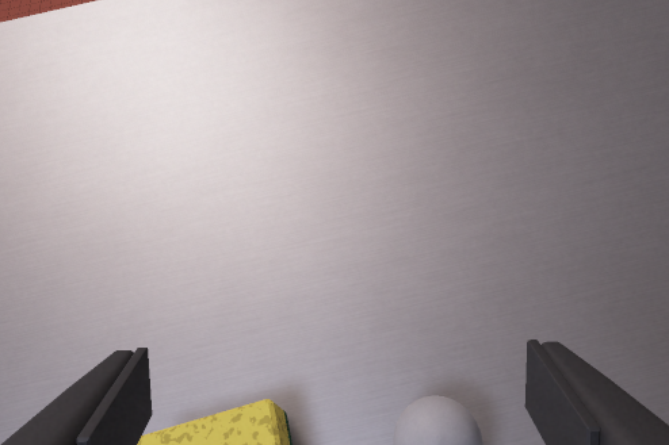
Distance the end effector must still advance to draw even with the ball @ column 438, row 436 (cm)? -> 10.7
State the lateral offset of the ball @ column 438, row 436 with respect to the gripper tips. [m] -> 0.043 right
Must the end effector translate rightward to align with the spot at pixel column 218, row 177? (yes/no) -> No
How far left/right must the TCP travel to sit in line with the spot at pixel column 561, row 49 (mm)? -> 154 right
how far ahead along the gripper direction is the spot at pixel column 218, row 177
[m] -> 0.254
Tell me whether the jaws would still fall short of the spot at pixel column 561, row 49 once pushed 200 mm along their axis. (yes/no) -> Yes
